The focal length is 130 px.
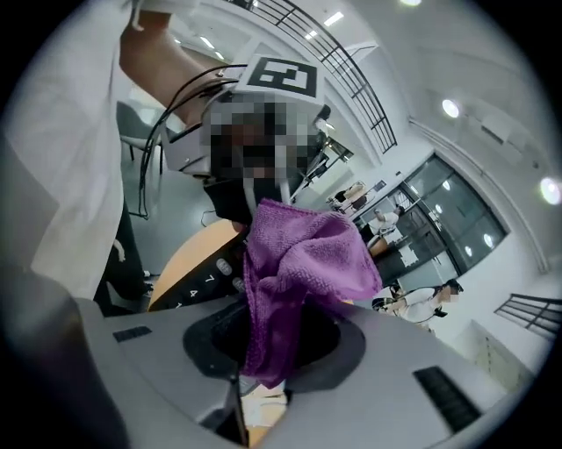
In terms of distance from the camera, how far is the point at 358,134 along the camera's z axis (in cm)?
314.7

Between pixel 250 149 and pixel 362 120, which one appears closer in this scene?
pixel 250 149

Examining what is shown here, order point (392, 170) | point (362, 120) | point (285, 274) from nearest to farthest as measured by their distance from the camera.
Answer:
1. point (285, 274)
2. point (362, 120)
3. point (392, 170)

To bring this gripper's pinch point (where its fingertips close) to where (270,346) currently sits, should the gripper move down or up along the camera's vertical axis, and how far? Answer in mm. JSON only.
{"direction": "down", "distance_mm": 37}

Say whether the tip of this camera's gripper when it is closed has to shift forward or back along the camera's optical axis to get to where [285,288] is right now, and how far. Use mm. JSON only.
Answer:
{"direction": "back", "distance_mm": 31}

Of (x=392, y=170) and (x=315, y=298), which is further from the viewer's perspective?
(x=392, y=170)

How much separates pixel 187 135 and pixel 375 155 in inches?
216.50

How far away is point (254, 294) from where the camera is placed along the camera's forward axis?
0.083 meters

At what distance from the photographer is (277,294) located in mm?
79

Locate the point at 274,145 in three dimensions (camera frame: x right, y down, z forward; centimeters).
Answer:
(-0.2, -5.4, 8.0)

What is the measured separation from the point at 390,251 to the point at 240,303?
4.987 meters

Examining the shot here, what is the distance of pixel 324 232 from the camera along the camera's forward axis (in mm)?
88

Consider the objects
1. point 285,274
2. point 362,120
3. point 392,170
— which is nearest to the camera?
point 285,274

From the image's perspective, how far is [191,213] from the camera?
1.328 metres

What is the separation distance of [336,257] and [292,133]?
0.282 feet

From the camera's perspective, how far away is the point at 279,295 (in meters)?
0.080

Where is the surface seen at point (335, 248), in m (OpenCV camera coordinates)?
(0.037, 0.015, 0.080)

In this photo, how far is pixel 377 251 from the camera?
3758 millimetres

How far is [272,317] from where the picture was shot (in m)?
0.079

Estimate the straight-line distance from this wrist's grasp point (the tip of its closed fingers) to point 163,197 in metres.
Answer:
1.698

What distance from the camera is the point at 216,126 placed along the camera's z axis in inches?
2.76

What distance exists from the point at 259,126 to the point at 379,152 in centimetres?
552.0

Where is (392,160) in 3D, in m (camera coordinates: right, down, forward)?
(3.921, -2.219, 3.416)

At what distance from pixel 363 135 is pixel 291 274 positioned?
4.899m

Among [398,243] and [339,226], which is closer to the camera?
[339,226]

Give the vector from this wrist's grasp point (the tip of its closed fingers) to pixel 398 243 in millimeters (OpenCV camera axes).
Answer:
(3776, 502, 3197)

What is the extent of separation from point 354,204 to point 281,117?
480.9cm
